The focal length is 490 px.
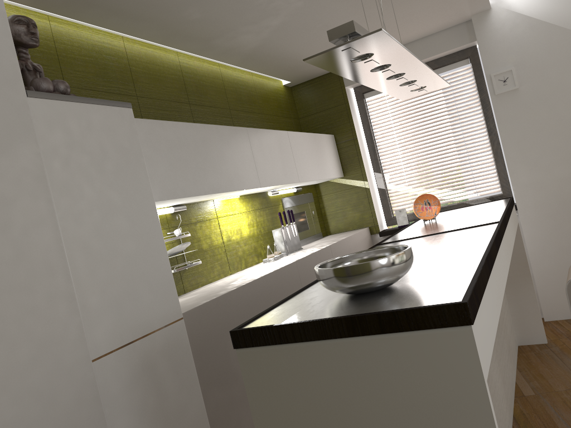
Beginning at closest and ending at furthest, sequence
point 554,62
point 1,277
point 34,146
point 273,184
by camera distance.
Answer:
point 1,277 < point 34,146 < point 273,184 < point 554,62

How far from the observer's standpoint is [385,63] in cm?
228

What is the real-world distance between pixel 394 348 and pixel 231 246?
2.45 metres

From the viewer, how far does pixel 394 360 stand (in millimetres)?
1211

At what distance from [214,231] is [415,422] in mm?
2391

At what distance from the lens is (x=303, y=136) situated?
14.0ft

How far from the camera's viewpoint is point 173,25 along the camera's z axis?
2.95m

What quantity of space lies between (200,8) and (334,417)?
7.74 ft

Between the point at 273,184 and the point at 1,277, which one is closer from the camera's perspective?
the point at 1,277

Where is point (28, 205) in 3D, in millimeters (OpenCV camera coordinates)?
(-890, -30, 1714)

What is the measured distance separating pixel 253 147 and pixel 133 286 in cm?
166

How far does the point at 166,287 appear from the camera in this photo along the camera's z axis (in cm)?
222

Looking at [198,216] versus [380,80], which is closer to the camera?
[380,80]

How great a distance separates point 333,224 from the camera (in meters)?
5.08

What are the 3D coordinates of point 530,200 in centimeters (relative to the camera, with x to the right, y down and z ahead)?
(205, -11, 415)

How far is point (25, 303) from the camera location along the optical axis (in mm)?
1629

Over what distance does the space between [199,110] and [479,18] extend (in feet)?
8.21

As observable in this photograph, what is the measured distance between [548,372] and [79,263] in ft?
9.76

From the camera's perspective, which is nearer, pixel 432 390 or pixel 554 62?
pixel 432 390

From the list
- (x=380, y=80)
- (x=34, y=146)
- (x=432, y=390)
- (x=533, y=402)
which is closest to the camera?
(x=432, y=390)

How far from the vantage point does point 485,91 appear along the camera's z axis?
4448 mm

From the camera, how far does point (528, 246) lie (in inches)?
165

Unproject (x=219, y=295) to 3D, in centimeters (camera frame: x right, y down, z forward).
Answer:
(-34, 43, 258)
